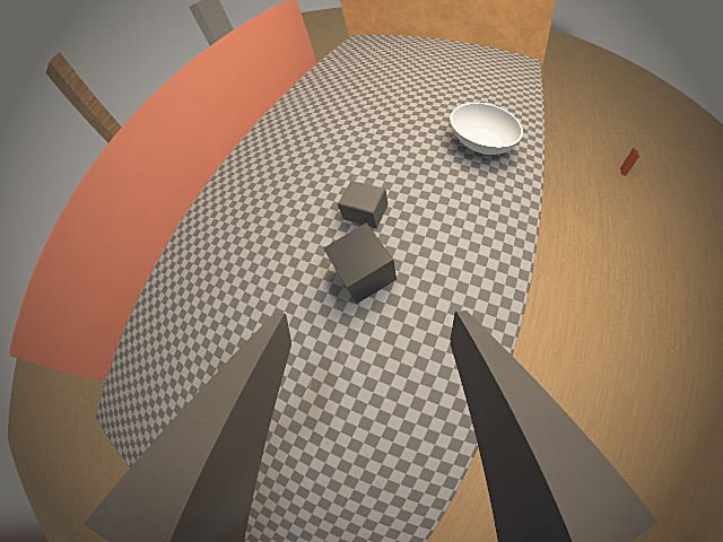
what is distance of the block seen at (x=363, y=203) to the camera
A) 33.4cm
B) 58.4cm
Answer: A) 33.4cm
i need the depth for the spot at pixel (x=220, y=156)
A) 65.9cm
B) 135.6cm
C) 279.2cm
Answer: A) 65.9cm
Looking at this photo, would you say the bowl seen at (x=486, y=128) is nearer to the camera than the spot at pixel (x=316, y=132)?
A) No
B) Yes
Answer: B) Yes
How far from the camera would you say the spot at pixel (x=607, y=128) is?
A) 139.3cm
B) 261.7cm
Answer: A) 139.3cm
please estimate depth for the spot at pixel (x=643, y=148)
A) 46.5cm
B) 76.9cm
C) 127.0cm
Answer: C) 127.0cm
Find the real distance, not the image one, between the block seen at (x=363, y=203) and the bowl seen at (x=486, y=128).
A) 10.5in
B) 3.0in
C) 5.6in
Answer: A) 10.5in
